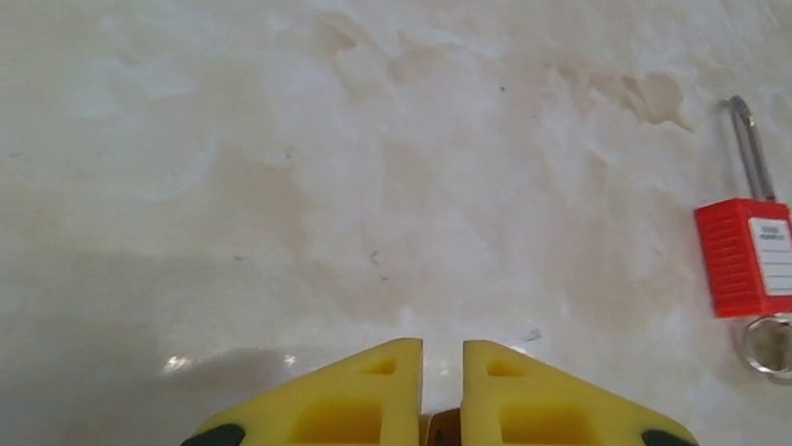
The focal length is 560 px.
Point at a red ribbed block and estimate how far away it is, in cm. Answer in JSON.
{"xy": [752, 259], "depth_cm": 21.2}
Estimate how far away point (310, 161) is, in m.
0.15
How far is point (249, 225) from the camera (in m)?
0.14
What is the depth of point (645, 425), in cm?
6.5
